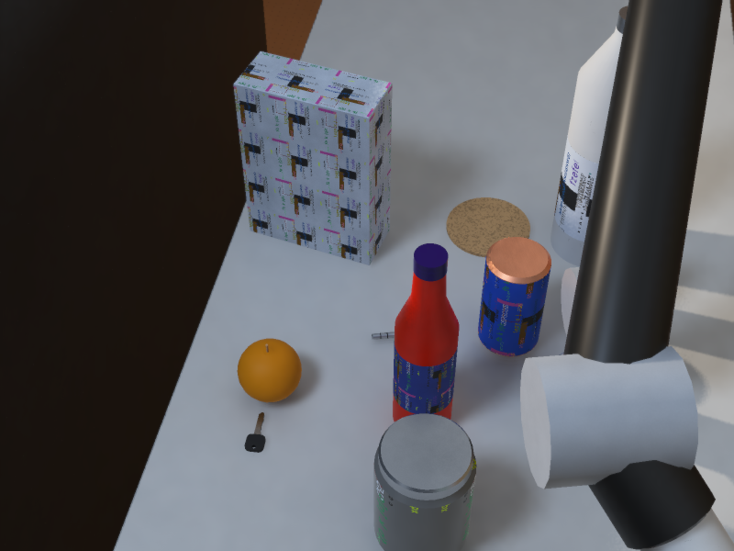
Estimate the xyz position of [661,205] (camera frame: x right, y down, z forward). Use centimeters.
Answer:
(17.1, -4.1, 62.0)

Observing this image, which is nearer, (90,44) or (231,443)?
(231,443)

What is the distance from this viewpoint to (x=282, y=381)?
1.07 metres

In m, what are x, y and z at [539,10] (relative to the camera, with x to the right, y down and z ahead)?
(0.261, -0.399, 1.608)

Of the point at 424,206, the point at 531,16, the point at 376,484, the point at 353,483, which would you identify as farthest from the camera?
the point at 531,16

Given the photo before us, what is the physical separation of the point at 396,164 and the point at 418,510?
575 millimetres

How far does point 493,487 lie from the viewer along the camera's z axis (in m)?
1.03

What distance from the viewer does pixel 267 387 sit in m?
1.06

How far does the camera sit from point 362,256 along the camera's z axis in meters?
1.23

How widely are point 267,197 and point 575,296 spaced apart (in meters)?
0.65

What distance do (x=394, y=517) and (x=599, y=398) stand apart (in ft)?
1.26

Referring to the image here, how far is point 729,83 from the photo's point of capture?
1481 millimetres

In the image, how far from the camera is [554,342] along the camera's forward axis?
3.799 feet

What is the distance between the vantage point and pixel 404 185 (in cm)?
133.5

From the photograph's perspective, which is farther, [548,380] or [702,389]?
[702,389]

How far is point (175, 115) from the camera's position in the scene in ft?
5.88

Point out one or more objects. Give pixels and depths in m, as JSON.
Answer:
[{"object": "box", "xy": [316, 155], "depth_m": 1.149}, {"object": "can", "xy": [513, 296], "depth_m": 1.071}]

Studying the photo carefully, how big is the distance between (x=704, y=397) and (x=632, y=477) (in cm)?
56.0
